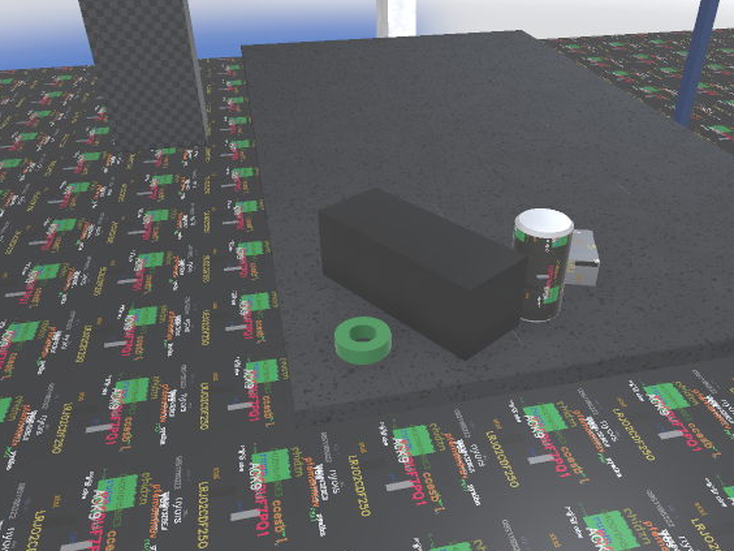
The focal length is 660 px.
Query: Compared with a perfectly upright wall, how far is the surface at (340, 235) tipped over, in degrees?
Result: 0°
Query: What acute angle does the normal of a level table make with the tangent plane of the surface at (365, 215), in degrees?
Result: 90°
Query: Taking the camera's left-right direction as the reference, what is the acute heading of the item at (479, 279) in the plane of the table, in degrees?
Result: 48°
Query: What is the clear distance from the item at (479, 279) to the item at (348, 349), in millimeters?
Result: 31 millimeters
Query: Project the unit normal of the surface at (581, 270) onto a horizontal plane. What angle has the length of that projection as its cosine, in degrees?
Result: 0°
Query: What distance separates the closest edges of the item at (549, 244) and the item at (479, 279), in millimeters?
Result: 6 millimeters
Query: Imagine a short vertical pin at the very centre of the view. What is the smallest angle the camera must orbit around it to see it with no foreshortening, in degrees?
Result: 33°
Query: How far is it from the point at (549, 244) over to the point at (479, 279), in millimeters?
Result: 96 millimeters
